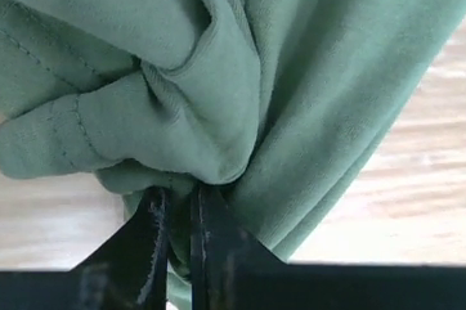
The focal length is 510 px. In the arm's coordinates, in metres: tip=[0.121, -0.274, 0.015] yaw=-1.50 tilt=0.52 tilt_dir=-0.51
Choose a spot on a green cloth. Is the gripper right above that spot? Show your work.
Green cloth: pixel (215, 1)
Going straight down, the gripper lands at: (178, 181)
Offset right in the image ≈ 0.004 m
Offset up in the image ≈ 0.058 m
Image right, in the arm's axes = (cos(yaw), sin(yaw)) = (cos(-1.50), sin(-1.50)) = (0.071, -0.997)
Image up, in the arm's axes = (-sin(yaw), cos(yaw)) = (0.997, 0.071)
Move = offset right × image right + offset up × image up = 0.004 × (0.071, -0.997) + 0.058 × (0.997, 0.071) = (0.058, 0.000) m
Target = tip + move = (0.121, -0.274) + (0.058, 0.000) = (0.179, -0.274) m
Length of the move = √(0.058² + 0.000²) = 0.058 m
Lined up (within 0.02 m)? 0.058 ≥ 0.02, so no
